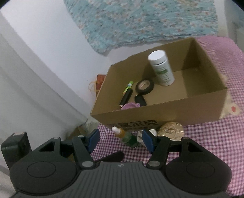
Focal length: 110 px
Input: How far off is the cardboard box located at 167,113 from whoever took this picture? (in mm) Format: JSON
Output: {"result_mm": 200}
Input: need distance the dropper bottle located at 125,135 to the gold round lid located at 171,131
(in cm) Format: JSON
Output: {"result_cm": 9.6}
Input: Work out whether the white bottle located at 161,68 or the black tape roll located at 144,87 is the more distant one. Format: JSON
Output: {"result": "black tape roll"}
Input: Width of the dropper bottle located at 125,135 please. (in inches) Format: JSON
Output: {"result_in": 1.1}
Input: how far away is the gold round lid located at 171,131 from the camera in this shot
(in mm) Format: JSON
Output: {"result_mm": 203}
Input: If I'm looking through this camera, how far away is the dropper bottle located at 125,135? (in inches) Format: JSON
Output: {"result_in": 9.2}
